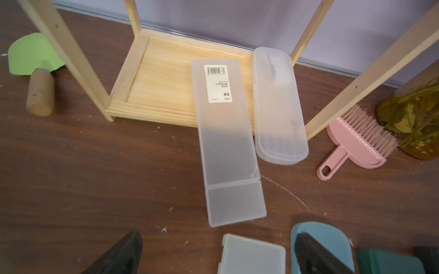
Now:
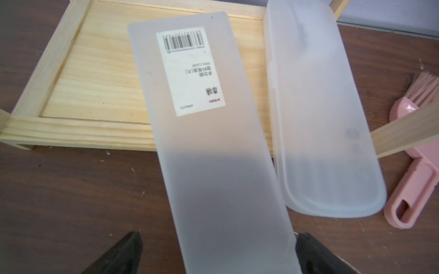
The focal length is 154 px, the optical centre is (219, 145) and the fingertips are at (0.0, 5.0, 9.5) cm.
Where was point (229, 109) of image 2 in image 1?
[233, 104]
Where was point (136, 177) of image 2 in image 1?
[175, 141]
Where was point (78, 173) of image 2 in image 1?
[142, 136]
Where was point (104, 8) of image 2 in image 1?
[156, 44]
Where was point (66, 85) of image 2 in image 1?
[138, 86]
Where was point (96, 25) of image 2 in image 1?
[153, 54]
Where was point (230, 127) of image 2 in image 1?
[234, 112]
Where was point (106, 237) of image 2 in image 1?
[159, 171]
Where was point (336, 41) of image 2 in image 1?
[291, 75]
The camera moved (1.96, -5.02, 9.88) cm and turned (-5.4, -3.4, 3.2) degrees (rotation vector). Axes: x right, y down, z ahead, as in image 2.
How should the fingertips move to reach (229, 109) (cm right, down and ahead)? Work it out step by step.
Same point in image 1: (233, 104)
Lens distortion: small, but non-square pixels can throw off triangulation
Depth by eye ≈ 11.1 cm
Right of the camera ≈ 0.7 cm
Down from the camera ≈ -2.4 cm
From the fingertips = (right, down, depth) - fingertips = (0.7, -2.4, 11.1) - (0.0, 5.0, 9.5) = (0.7, -7.4, 1.6) cm
Between the fingers? no
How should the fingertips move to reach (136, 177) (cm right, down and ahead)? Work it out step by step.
Same point in image 1: (175, 141)
Lens distortion: small
Corrected for the turn = (175, 141) rotated by (5.4, 3.4, -3.2) degrees = (184, 129)
Shift in x = 184 - 136 = 48 px
Pixels from centre = 184 - 219 = -35 px
Depth = (focal length · move right - pixels from centre · move ahead) / shift = (154 · 1.96 - (-35) · 9.88) / 48 = (301.84 - (-345.8)) / 48 = 647.64 / 48 = 13.5 cm
Right of the camera ≈ -7.3 cm
Down from the camera ≈ 2.6 cm
From the fingertips = (right, down, depth) - fingertips = (-7.3, 2.6, 13.5) - (0.0, 5.0, 9.5) = (-7.3, -2.4, 4.0) cm
Between the fingers? no
